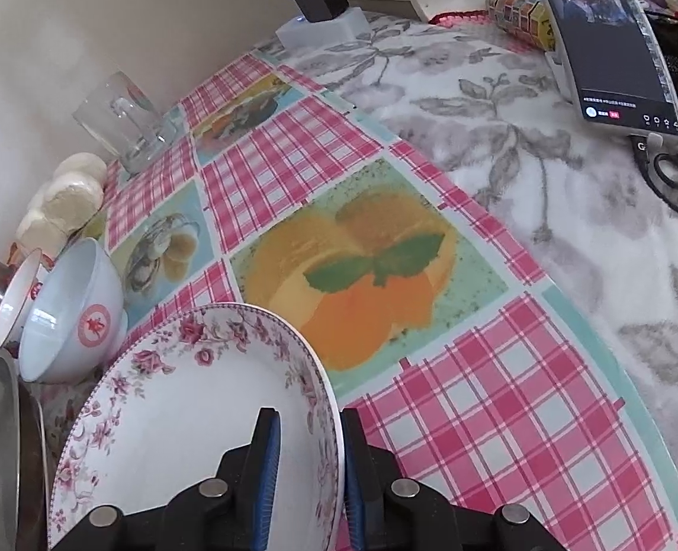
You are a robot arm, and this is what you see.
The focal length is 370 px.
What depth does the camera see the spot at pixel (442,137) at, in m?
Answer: About 0.206 m
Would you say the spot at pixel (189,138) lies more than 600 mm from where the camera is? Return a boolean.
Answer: False
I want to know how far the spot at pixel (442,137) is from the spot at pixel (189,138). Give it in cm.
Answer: About 28.7 cm
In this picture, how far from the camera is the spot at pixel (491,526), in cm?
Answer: About 6.3 cm
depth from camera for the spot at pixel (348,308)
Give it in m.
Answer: About 0.168 m
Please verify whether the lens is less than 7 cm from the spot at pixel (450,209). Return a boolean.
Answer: False
